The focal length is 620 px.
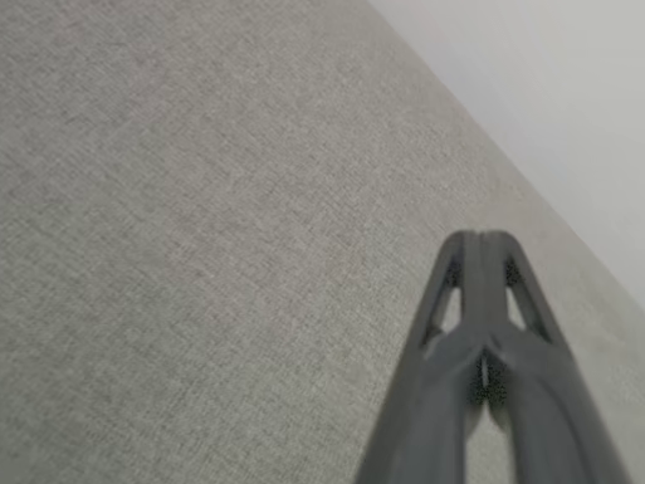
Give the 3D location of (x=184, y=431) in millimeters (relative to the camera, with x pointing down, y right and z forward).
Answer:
(52, -37, 196)

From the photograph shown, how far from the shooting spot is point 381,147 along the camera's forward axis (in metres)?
0.32

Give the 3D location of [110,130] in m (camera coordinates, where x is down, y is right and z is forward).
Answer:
(-0.038, -0.068, 0.223)

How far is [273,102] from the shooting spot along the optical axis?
281 mm

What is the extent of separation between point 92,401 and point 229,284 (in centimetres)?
5.4

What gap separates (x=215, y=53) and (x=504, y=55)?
37.8cm

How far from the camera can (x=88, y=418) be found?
0.603ft

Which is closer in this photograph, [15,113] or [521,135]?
[15,113]

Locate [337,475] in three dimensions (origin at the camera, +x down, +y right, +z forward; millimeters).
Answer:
(75, 6, 218)

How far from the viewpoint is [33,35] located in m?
0.22

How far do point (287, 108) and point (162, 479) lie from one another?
0.16 meters

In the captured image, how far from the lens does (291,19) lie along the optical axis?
0.33m

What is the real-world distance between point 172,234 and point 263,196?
0.141 ft

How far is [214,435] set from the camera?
200mm

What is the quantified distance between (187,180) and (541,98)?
1.488 ft

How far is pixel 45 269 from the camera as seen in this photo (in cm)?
19.2

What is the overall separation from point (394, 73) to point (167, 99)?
0.568ft

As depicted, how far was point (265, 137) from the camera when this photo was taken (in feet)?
0.88

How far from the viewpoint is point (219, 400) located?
0.20 meters
